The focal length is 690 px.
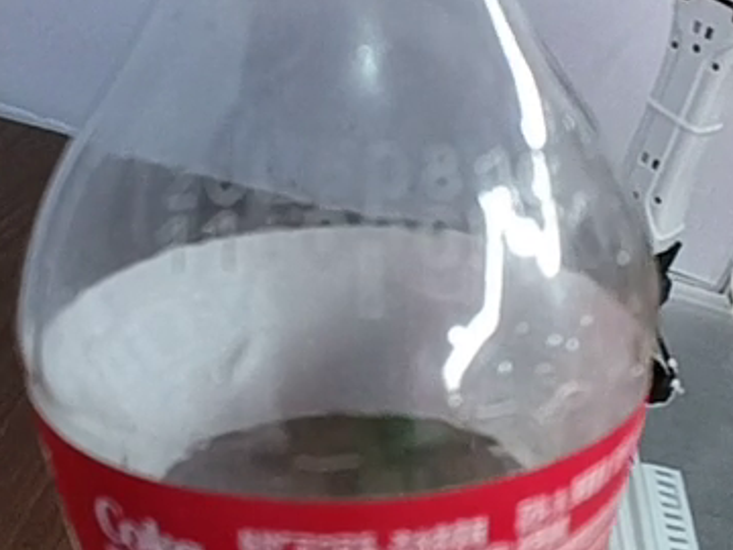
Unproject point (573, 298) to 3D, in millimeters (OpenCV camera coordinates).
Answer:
(17, 2, 53)

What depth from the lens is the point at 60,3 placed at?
0.690 m

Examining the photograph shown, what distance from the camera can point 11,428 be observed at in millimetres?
400

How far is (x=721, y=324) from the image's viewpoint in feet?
2.404

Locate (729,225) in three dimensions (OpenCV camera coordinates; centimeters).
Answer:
(43.4, -5.5, 74.0)

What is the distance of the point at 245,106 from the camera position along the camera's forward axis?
0.048 m

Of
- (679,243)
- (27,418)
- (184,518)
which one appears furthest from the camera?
(679,243)

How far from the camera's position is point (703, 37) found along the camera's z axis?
406 mm

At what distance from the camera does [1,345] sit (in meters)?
0.454

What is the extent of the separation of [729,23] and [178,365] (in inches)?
18.00

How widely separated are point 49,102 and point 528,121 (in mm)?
834

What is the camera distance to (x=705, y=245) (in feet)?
2.490

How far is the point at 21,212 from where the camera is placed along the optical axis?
0.583m

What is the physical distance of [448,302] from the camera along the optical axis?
0.161 ft

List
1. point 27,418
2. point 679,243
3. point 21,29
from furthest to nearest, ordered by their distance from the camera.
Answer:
point 21,29
point 679,243
point 27,418

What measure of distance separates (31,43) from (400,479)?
2.748 feet

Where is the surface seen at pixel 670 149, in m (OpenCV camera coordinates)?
(0.217, -0.087, 0.450)

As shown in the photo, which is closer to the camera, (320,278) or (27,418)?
(320,278)

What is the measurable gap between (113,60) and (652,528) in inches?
28.22

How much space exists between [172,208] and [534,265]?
0.090 ft

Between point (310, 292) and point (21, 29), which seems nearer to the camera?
point (310, 292)

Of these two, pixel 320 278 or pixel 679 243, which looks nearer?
pixel 320 278

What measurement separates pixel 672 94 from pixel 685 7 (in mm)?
62
